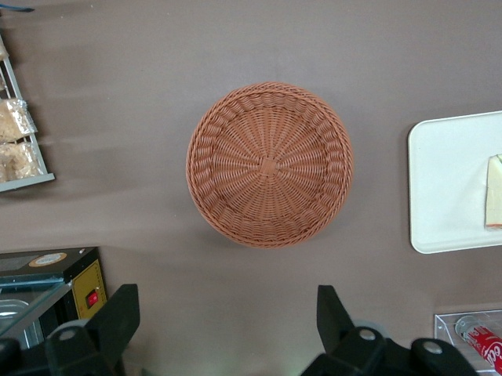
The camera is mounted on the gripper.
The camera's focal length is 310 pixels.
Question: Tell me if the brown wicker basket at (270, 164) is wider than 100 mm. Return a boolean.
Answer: true

